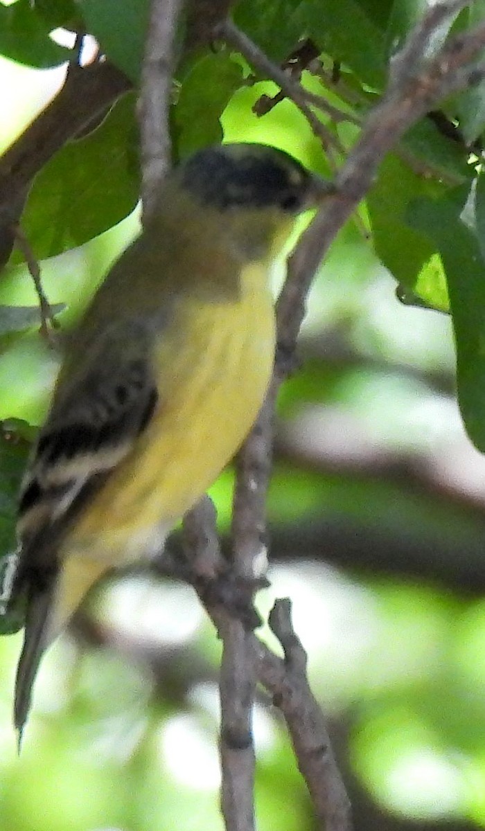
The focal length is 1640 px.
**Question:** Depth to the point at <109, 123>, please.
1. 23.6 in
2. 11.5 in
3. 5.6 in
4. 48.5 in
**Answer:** 2

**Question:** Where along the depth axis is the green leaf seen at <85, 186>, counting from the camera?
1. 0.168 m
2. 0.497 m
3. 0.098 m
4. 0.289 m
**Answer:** 4

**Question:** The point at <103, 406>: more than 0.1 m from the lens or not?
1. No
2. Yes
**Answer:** 2

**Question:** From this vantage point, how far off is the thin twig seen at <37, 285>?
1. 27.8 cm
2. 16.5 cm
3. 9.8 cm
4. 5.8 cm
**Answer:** 1

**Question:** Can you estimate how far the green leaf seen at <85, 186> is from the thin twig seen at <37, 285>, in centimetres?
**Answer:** 2.3 cm

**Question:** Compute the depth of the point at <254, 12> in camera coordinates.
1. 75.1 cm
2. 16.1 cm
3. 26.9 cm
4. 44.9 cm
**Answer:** 3

